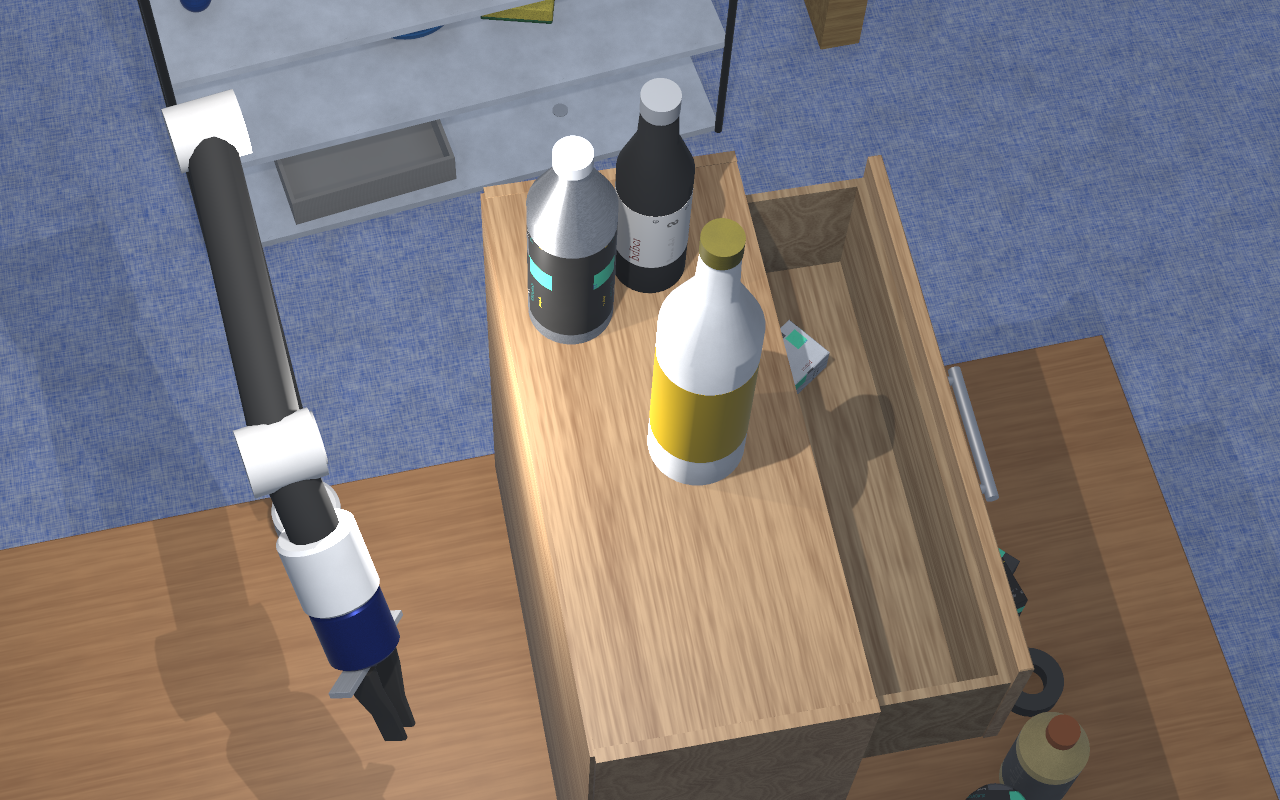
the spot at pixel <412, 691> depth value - 2.13 m
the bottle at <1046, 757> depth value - 2.00 m
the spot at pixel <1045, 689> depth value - 2.13 m
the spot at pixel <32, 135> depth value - 3.33 m
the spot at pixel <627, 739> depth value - 1.57 m
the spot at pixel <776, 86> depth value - 3.42 m
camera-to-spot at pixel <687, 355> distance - 1.50 m
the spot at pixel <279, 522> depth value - 2.17 m
